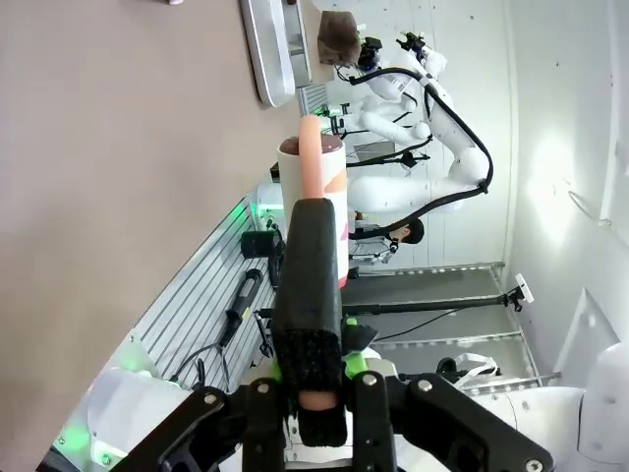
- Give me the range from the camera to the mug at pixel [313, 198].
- 0.16 metres
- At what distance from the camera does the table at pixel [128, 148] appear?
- 0.34 metres
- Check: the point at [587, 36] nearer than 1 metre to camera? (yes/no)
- no
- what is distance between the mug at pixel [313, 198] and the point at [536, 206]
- 3.85 metres
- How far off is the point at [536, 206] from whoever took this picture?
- 3.24 metres
